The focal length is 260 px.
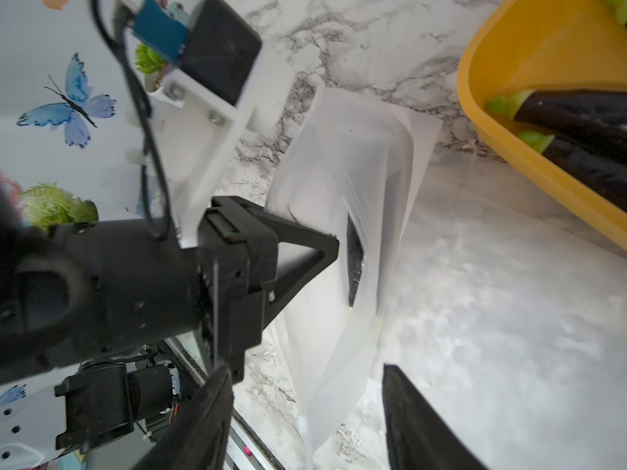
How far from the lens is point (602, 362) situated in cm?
19.7

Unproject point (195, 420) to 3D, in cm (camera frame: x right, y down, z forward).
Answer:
(-3.1, 4.6, 6.8)

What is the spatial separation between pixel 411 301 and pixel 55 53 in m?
0.613

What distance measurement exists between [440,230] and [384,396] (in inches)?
7.66

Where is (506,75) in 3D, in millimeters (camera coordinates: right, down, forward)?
(169, -131, 240)

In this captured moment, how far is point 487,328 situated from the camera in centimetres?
23.1

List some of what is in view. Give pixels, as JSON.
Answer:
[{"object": "dark eggplant", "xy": [356, 261]}, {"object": "bag", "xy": [349, 162]}]

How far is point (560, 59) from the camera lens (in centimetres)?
23.0

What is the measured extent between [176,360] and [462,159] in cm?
45.9

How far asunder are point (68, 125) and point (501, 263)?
0.646 meters

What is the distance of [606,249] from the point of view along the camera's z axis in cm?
20.5

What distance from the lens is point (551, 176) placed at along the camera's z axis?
0.556 ft

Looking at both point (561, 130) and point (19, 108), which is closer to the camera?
point (561, 130)

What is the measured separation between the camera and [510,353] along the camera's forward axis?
0.726 ft

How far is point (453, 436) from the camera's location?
68mm

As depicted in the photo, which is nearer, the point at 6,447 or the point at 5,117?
the point at 6,447

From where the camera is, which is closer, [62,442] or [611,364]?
[611,364]

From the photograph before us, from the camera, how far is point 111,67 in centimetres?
44.9
